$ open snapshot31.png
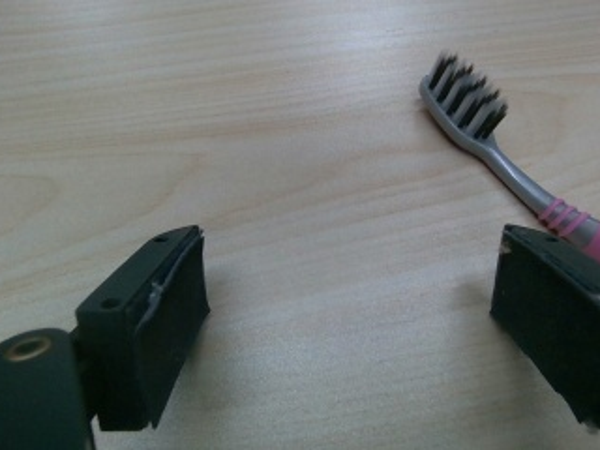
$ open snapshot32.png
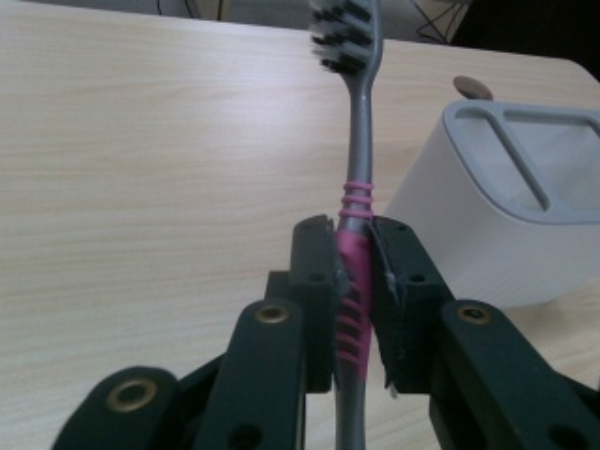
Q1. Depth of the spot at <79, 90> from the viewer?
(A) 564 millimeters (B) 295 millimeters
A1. B

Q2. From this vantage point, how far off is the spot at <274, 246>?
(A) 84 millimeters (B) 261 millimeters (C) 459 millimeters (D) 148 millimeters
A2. B

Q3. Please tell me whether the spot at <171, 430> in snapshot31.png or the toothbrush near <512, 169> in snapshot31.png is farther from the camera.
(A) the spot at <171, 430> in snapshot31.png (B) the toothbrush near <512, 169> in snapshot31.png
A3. B

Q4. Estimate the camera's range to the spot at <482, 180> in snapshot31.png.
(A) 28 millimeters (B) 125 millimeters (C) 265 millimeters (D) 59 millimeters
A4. B

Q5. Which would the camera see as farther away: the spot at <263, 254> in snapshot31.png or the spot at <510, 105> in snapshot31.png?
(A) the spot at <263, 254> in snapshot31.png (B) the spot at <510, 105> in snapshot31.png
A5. B

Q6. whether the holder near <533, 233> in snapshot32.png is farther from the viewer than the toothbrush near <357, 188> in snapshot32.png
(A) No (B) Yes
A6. B

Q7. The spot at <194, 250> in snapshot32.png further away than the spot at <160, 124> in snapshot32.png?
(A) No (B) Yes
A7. A

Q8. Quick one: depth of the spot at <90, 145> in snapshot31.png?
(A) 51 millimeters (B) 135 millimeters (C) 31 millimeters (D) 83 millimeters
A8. B

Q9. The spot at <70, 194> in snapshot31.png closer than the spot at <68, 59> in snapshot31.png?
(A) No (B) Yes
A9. B

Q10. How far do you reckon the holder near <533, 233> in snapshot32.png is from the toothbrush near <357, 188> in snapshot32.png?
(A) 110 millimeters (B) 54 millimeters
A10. A

